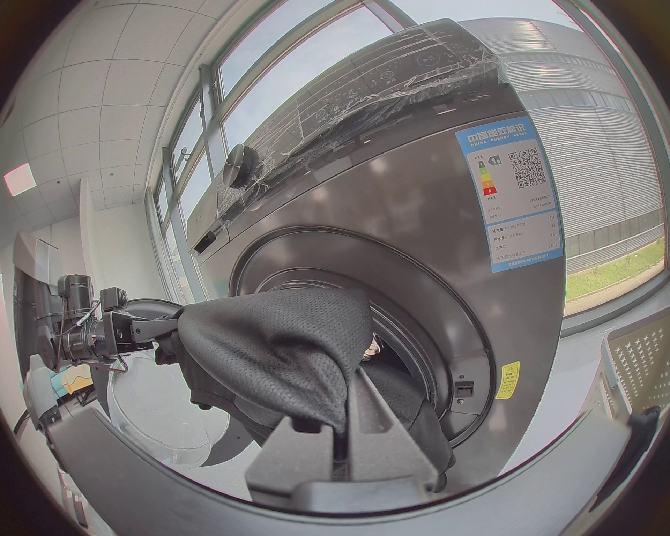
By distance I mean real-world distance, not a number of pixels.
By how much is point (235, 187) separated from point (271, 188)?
0.066m

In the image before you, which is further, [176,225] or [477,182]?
[176,225]

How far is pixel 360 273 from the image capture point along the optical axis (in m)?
0.178

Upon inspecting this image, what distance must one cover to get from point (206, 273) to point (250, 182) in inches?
10.49

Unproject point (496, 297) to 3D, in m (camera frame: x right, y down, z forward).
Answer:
(0.129, 0.025, 0.115)

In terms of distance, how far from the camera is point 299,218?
0.610 feet

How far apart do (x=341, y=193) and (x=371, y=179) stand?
0.030 metres

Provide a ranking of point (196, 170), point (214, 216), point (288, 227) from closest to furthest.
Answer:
1. point (288, 227)
2. point (214, 216)
3. point (196, 170)

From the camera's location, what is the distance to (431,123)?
10.3cm

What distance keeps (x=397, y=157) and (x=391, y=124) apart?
28 mm

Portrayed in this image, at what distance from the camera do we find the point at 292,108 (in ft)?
0.510

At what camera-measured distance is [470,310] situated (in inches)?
5.07

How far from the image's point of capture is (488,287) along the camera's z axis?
0.116 metres

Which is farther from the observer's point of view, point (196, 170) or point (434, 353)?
point (196, 170)

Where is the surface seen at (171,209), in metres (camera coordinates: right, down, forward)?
(-2.316, -0.814, 1.957)

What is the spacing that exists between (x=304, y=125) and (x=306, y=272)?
0.159 m

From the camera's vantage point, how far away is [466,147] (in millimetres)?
98

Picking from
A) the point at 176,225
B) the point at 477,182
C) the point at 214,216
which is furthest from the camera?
the point at 176,225

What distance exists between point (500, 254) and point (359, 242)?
0.382ft

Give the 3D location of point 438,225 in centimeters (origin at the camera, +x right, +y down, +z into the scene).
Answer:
(7.8, -3.2, 12.5)

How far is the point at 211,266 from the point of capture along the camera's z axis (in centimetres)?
32.4

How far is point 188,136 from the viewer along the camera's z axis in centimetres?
142.3
